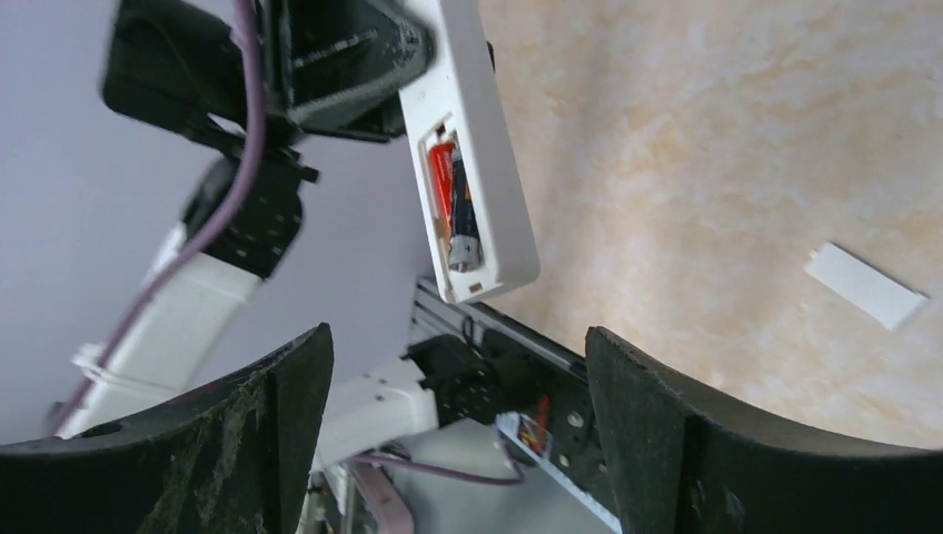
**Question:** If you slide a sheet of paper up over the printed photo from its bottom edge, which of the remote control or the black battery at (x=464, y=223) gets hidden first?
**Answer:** the black battery

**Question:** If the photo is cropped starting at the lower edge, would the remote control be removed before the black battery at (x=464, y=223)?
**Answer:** no

